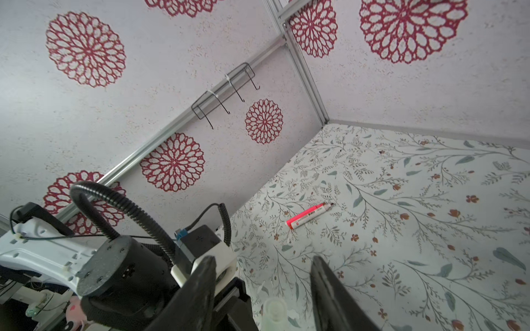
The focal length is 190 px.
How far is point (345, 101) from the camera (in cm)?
69.7
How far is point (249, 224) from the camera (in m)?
0.624
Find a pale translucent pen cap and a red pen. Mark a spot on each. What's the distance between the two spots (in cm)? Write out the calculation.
Pale translucent pen cap: pixel (274, 312), depth: about 38.6 cm
Red pen: pixel (308, 215), depth: about 49.8 cm
Offset in the image plane: about 18.7 cm
Depth offset = 49.8 - 38.6 = 11.2 cm
Total distance = sqrt(offset in the image plane^2 + depth offset^2) = sqrt(18.7^2 + 11.2^2) = 21.8 cm
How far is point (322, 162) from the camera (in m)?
0.639
